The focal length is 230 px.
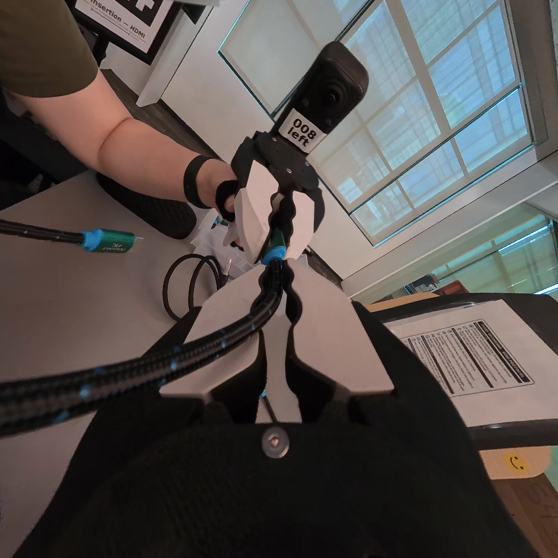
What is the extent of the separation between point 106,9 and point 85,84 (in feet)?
1.731

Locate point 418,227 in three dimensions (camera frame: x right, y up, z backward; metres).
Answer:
(1.978, 0.732, -3.322)

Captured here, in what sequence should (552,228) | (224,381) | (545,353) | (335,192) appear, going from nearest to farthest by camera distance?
(224,381), (545,353), (335,192), (552,228)

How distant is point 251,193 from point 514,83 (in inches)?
148.76

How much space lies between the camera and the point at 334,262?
3715mm

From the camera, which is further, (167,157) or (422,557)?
(167,157)

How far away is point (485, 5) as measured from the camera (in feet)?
6.645

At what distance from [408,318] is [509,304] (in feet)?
0.574

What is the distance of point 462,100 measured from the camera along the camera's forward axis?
97.10 inches

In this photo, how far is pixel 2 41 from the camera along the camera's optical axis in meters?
0.244

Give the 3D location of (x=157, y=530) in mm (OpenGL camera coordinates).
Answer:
(-20, -42, -39)

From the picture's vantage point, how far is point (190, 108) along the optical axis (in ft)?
7.937

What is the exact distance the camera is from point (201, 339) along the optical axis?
6.7cm

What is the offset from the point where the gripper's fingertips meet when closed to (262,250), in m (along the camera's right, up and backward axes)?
(-0.010, 0.011, -0.012)

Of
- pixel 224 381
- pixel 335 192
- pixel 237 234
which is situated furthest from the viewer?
pixel 335 192

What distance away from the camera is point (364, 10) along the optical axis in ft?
6.678

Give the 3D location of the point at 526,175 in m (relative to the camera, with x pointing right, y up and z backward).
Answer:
(2.915, 1.223, -2.755)

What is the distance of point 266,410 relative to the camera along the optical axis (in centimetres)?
42.3

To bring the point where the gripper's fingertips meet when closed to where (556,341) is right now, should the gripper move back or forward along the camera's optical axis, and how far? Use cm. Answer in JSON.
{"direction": "forward", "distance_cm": 26.9}

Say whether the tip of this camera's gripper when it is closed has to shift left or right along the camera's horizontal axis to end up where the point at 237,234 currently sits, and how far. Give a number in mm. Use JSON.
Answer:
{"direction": "left", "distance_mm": 31}

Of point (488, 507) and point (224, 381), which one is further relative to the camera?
point (224, 381)

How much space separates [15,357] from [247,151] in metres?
0.297

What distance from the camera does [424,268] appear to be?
3382 mm

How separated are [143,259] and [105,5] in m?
0.691

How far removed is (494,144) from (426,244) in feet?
4.252

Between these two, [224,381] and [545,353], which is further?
[545,353]

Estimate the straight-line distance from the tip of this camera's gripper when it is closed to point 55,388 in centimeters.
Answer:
11.7
